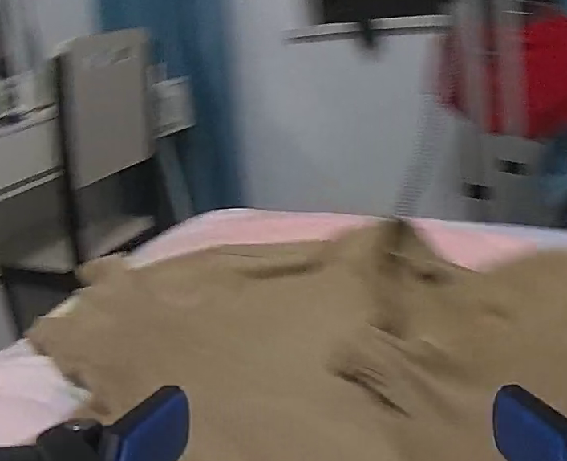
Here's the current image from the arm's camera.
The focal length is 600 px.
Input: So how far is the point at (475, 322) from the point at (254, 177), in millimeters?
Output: 1609 mm
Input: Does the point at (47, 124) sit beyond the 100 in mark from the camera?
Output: no
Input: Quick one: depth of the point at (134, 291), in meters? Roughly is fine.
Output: 0.52 m
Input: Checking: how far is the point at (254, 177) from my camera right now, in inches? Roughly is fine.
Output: 78 in
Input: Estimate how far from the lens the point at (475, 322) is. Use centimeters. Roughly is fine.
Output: 40 cm
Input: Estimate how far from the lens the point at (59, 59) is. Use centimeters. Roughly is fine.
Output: 119 cm
